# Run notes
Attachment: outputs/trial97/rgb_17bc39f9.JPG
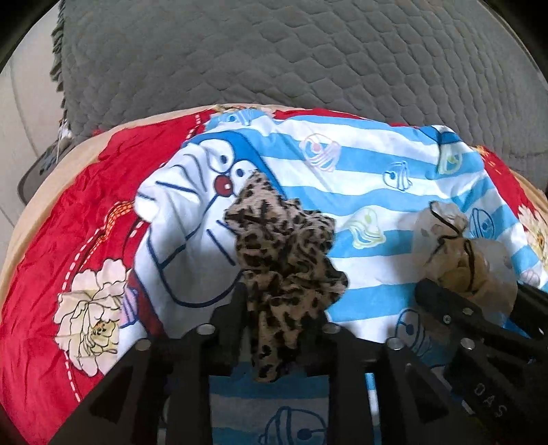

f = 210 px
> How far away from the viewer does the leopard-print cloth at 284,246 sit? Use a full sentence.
Seen from the camera, the leopard-print cloth at 284,246 lies at a depth of 96 millimeters.
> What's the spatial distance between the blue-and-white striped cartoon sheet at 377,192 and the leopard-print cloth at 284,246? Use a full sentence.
From the blue-and-white striped cartoon sheet at 377,192 to the leopard-print cloth at 284,246 it is 125 millimeters.
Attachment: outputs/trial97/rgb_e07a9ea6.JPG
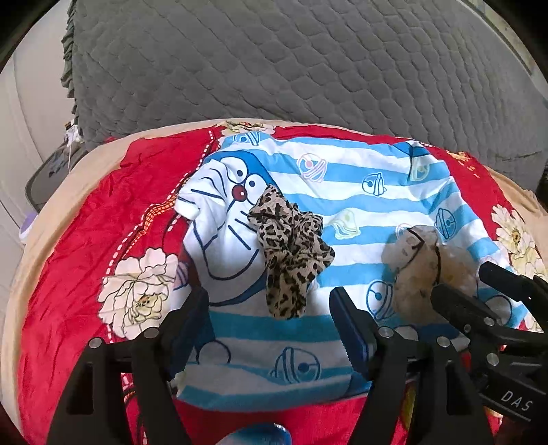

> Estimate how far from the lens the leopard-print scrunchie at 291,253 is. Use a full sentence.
The camera sees the leopard-print scrunchie at 291,253 at a depth of 154 millimeters.
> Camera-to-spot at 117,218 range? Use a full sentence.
From the lens, the spot at 117,218 is about 208 millimeters away.
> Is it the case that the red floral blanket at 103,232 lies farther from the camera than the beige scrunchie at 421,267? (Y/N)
Y
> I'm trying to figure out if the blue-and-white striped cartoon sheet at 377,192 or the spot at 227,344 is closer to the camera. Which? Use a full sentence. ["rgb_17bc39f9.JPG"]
From the camera's viewpoint, the closer of the blue-and-white striped cartoon sheet at 377,192 and the spot at 227,344 is the spot at 227,344.
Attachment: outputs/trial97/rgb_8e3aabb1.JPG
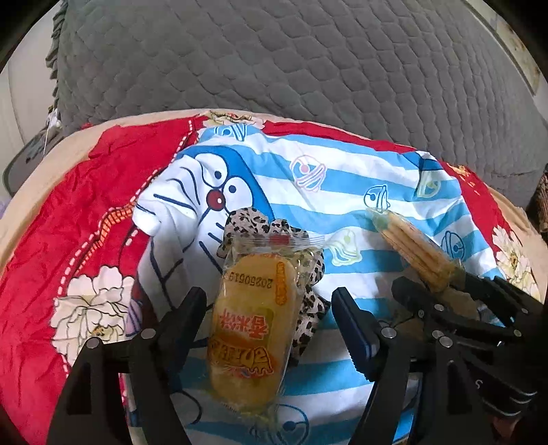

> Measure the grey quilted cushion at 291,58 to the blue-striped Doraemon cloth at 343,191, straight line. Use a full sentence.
The estimated distance from the blue-striped Doraemon cloth at 343,191 to the grey quilted cushion at 291,58 is 296 millimeters.
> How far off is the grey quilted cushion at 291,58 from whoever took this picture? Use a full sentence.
The distance between the lens and the grey quilted cushion at 291,58 is 286 millimeters.
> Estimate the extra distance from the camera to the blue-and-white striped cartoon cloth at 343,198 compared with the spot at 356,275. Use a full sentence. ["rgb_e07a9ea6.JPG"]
The blue-and-white striped cartoon cloth at 343,198 is more remote from the camera than the spot at 356,275 by 56 millimeters.
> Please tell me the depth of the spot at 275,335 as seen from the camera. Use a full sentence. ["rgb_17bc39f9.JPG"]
The spot at 275,335 has a depth from the camera of 82 millimeters.
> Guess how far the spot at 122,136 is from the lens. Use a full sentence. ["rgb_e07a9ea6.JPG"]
Seen from the camera, the spot at 122,136 lies at a depth of 405 millimeters.
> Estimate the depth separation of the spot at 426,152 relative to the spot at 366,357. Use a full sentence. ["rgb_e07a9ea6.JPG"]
The camera's distance to the spot at 426,152 is greater than its distance to the spot at 366,357 by 132 millimeters.
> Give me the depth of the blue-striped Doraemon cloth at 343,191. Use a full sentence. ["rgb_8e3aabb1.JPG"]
From the look of it, the blue-striped Doraemon cloth at 343,191 is 198 millimeters from the camera.
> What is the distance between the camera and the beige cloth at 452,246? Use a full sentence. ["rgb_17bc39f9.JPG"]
The depth of the beige cloth at 452,246 is 96 millimeters.
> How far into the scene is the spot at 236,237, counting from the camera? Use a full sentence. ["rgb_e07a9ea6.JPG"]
The spot at 236,237 lies at roughly 204 millimeters from the camera.
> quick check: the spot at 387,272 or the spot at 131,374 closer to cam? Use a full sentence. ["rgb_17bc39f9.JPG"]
Of the spot at 387,272 and the spot at 131,374, the one in front from the camera's view is the spot at 131,374.
